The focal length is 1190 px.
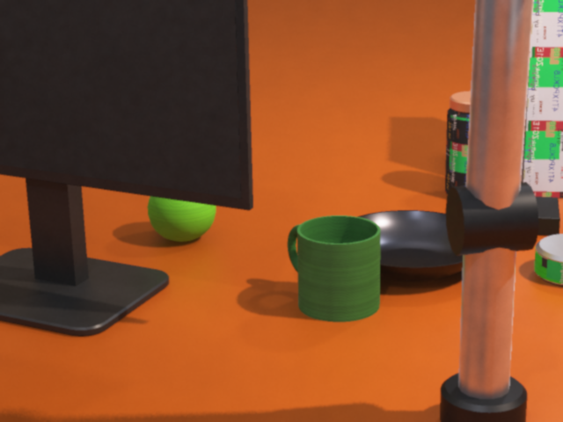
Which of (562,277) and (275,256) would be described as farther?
(275,256)

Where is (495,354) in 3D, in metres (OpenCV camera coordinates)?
(0.177, 0.119, 0.986)

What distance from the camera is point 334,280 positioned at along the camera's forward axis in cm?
121.5

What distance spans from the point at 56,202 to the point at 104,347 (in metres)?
0.186

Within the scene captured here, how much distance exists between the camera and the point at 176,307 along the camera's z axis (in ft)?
4.179

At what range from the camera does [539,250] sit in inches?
51.99

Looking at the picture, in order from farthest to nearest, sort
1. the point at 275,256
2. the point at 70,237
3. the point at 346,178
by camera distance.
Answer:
the point at 346,178 > the point at 275,256 > the point at 70,237

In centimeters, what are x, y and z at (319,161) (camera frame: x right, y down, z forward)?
(5.6, -7.3, 176.0)

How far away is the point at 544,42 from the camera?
59.66 inches

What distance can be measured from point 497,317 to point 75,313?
47.3 centimetres

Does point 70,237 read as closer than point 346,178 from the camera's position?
Yes

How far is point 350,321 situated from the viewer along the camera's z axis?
1231 mm

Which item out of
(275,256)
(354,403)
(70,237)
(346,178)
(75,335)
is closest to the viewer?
(354,403)

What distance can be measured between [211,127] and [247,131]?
39 millimetres

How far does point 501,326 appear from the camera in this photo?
3.213ft

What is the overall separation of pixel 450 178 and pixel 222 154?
1.648 feet

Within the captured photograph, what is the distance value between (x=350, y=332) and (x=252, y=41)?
148.0cm

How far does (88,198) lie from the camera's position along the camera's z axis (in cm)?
162.0

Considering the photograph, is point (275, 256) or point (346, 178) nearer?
point (275, 256)

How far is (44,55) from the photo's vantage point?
1.215 m

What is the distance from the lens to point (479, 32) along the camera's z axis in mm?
899

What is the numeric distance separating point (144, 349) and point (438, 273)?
13.05 inches

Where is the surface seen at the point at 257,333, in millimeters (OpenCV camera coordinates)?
(-25, 124, 1209)
